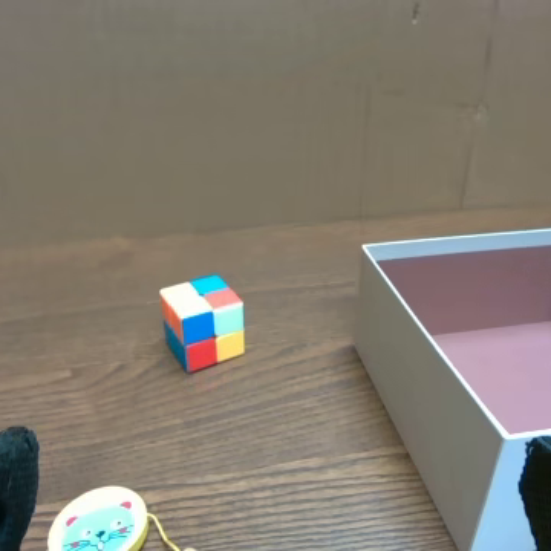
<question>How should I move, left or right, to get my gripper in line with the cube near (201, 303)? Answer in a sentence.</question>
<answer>Relative to the end effector, the cube near (201, 303) falls on the left.</answer>
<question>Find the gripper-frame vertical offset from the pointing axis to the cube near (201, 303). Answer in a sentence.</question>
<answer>The up/down offset of the cube near (201, 303) from the tool axis, in the end effector's frame, is 10.9 centimetres down.</answer>
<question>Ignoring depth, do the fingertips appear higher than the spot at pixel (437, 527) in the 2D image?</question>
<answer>Yes.</answer>
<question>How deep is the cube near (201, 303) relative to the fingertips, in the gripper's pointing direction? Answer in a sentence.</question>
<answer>Depth-wise, along the approach, the cube near (201, 303) lies in front of the fingers by 25.3 centimetres.</answer>
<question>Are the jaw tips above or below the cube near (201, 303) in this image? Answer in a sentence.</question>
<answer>The jaw tips appear below the cube near (201, 303) in the image.</answer>
